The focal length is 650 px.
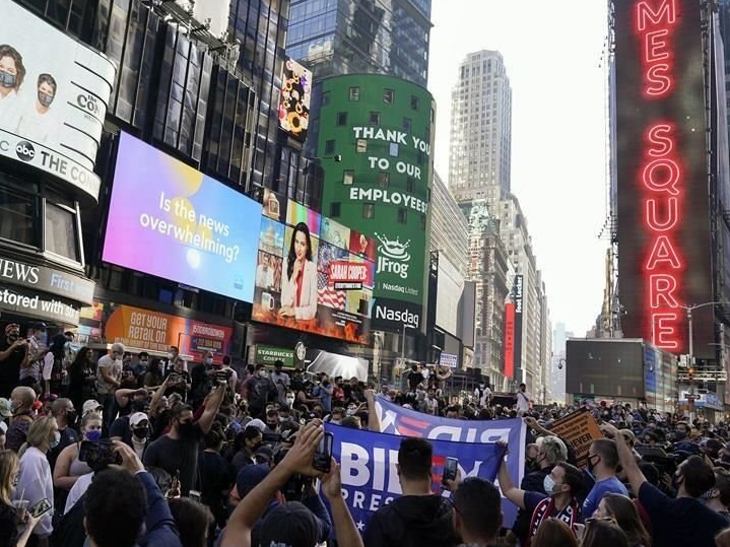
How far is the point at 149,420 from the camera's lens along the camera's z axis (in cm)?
828

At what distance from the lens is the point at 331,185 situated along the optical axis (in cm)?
7586

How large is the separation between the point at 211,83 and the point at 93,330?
1797cm

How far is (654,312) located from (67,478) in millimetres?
77796

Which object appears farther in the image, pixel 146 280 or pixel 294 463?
pixel 146 280

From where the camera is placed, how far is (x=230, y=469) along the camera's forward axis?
771 centimetres

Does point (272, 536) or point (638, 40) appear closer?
point (272, 536)

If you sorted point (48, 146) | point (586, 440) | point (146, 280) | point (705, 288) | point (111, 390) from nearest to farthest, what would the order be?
point (586, 440)
point (111, 390)
point (48, 146)
point (146, 280)
point (705, 288)

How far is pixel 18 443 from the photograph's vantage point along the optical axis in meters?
7.41

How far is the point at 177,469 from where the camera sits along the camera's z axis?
6634 millimetres

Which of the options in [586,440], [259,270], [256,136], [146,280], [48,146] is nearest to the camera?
[586,440]

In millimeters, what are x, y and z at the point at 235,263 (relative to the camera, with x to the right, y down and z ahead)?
(-7578, -591, 37132)

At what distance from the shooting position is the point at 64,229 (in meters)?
24.3

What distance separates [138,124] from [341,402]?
70.3 ft

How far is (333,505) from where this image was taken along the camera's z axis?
10.5 ft

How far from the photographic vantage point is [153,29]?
1348 inches

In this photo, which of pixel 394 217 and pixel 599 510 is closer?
pixel 599 510

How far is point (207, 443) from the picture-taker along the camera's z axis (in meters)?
7.85

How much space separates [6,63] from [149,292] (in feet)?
53.6

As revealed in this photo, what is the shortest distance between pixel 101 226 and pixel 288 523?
28.2m

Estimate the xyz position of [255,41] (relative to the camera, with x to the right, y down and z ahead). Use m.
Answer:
(-10.45, -22.10, 60.46)

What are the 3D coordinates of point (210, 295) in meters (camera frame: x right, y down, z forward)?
(-9.68, 1.40, 39.92)

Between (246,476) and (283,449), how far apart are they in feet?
3.99
